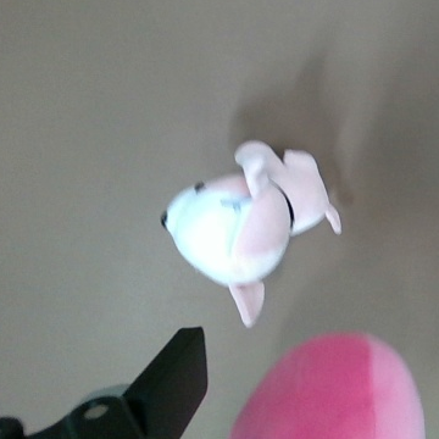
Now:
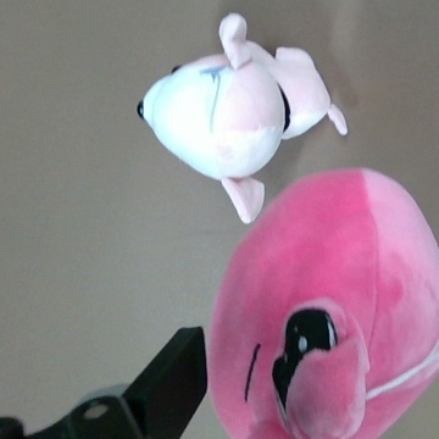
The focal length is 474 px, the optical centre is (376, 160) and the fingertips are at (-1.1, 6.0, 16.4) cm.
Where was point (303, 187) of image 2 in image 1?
[311, 347]
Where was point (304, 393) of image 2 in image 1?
out of view
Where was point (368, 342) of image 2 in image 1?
out of view
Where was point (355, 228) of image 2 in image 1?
[357, 420]
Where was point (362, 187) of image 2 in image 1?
[368, 372]
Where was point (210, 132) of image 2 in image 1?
[228, 256]
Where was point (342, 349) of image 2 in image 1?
out of view
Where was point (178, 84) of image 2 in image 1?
[202, 208]
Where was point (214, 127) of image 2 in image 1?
[231, 252]
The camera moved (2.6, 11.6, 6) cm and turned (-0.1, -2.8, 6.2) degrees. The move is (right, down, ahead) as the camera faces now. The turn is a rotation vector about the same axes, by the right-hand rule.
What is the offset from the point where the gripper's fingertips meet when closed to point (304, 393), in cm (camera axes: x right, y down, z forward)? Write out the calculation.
Same point in image 1: out of view, so can't triangulate
Estimated depth ~ 16.1 cm
Right of the camera = (x - centre x) * depth / focal length = (304 - 376) * 16.1 / 474 = -2.4 cm
Down from the camera = (y - centre y) * depth / focal length = (393 - 160) * 16.1 / 474 = 7.9 cm
Offset = (right, down, depth) - fingertips = (-2.4, 7.9, 16.1) - (-1.1, 6.0, 16.4) = (-1.3, 1.9, -0.3) cm
If I closed now, would that point be between the fingertips? no
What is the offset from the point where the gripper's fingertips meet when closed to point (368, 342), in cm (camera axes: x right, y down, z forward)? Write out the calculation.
Same point in image 1: out of view, so can't triangulate
Estimated depth ~ 18.0 cm
Right of the camera = (x - centre x) * depth / focal length = (368 - 376) * 18.0 / 474 = -0.3 cm
Down from the camera = (y - centre y) * depth / focal length = (342 - 160) * 18.0 / 474 = 6.9 cm
Offset = (right, down, depth) - fingertips = (-0.3, 6.9, 18.0) - (-1.1, 6.0, 16.4) = (0.8, 0.9, 1.6) cm
If I closed now, would that point be between the fingertips? maybe
